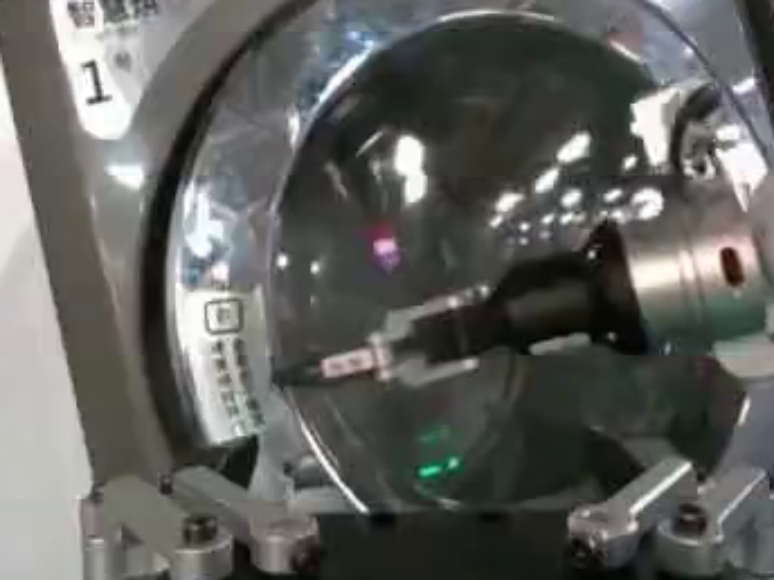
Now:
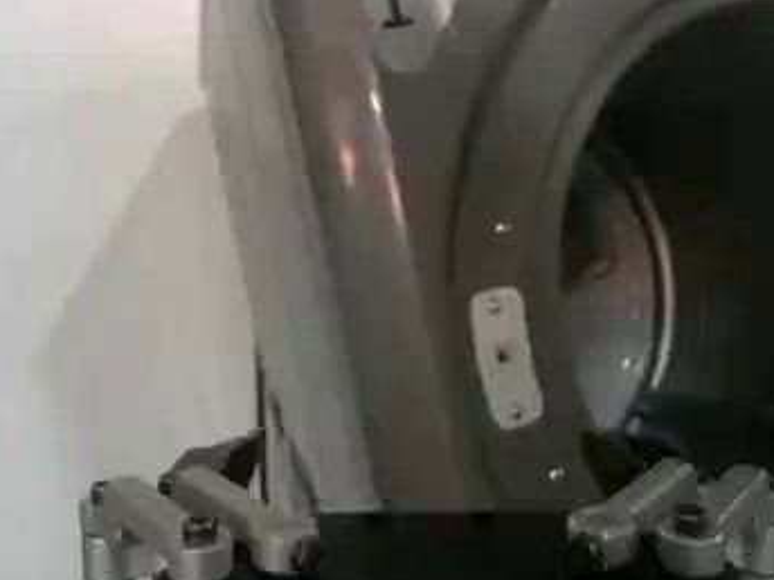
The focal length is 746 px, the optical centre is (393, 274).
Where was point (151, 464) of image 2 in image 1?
[34, 480]
